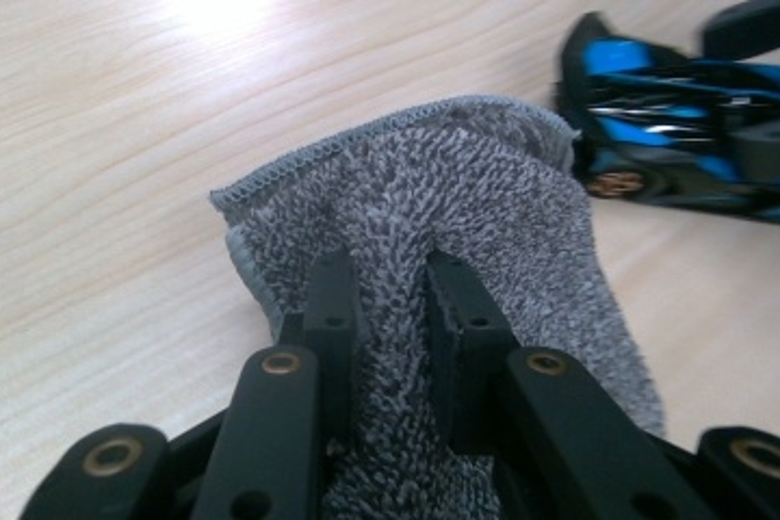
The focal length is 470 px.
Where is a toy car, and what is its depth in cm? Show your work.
Pixel: (687, 122)
Opposite edges: (671, 204), (693, 59)
Span in the image = √((693 - 671)² + (204 - 59)²) = 147 px
Real span ≈ 6.0 cm
Depth = focal length · real span / span in the image = 470 · 6.0 / 147 = 19.2 cm
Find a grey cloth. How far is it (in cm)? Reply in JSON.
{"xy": [445, 178], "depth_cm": 10.5}
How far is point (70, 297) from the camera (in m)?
0.162
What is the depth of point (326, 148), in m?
0.111
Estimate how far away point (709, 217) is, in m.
0.197
